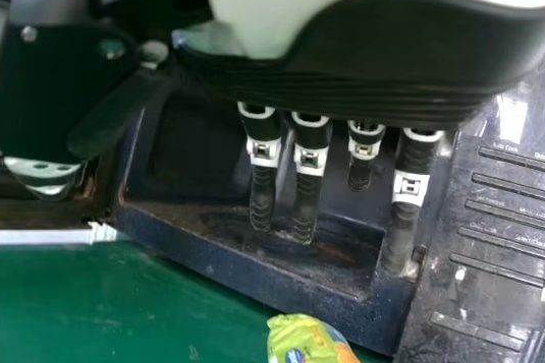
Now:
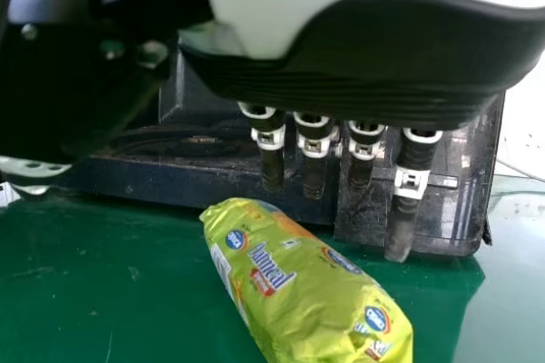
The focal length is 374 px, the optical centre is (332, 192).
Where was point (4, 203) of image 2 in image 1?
[89, 242]
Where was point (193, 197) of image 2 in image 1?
[266, 294]
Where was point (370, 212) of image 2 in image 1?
[430, 355]
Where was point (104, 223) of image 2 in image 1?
[178, 293]
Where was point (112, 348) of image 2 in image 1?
out of view
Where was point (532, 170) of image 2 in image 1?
out of view
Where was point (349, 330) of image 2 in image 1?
out of view
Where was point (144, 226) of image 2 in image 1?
[214, 308]
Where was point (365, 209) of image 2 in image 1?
[425, 353]
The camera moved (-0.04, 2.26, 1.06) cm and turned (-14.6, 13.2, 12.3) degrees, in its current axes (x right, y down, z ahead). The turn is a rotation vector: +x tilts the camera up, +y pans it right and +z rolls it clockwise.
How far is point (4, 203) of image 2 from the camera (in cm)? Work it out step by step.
In image 1: (89, 242)
Lens distortion: too large to triangulate
Depth by eye ~ 28.3 cm
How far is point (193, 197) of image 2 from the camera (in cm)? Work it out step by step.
In image 1: (266, 294)
Lens distortion: too large to triangulate
Depth by eye ~ 28.9 cm
